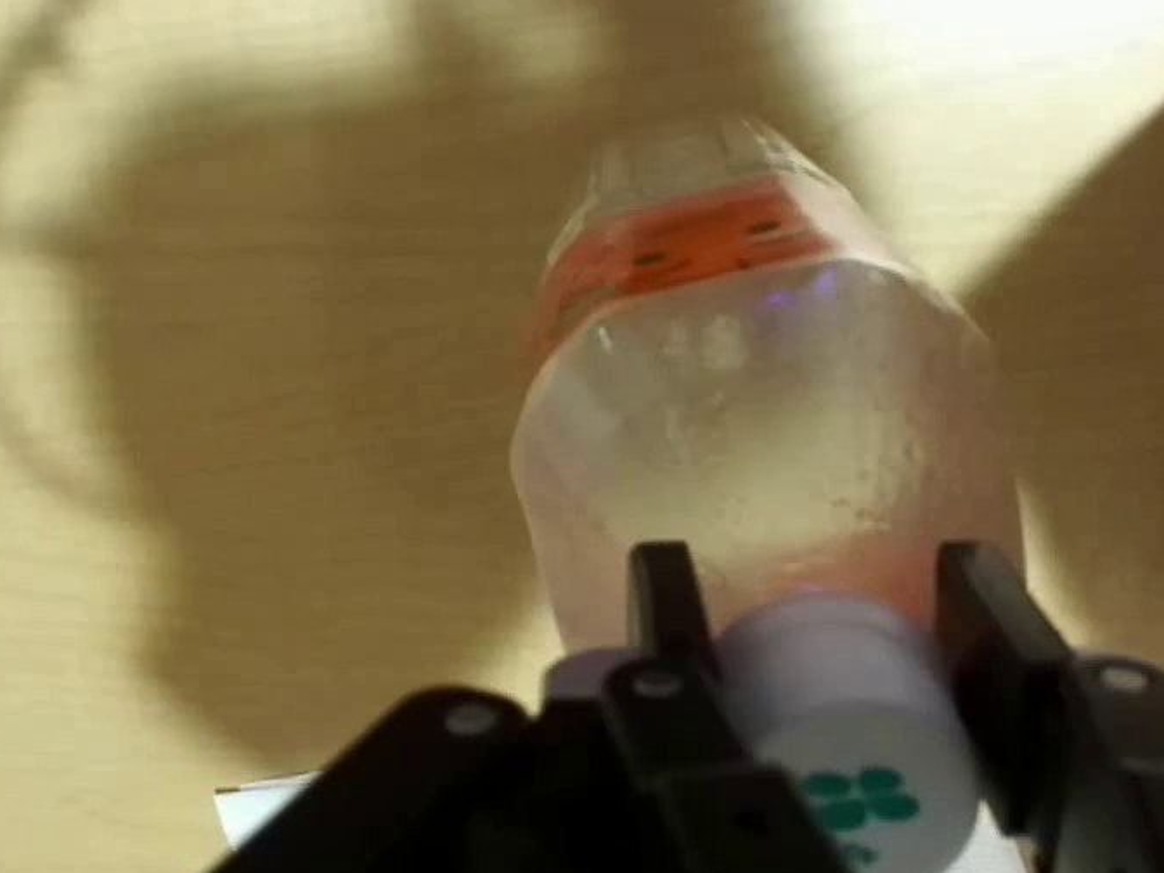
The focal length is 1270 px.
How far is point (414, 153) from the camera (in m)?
0.417
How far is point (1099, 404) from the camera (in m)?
0.431
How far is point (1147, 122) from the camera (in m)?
0.395
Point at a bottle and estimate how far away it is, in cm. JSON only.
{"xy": [761, 409], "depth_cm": 17.8}
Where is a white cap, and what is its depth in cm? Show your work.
Position in the image: (837, 691)
Endpoints: (767, 607), (966, 842)
Size in pixels = sqrt((966 - 767)**2 + (842 - 607)**2) = 308 px
Actual size ~ 3.6 cm
Distance from the camera = focal length * actual size / size in pixels = 1270 * 3.6 / 308 = 14.8 cm
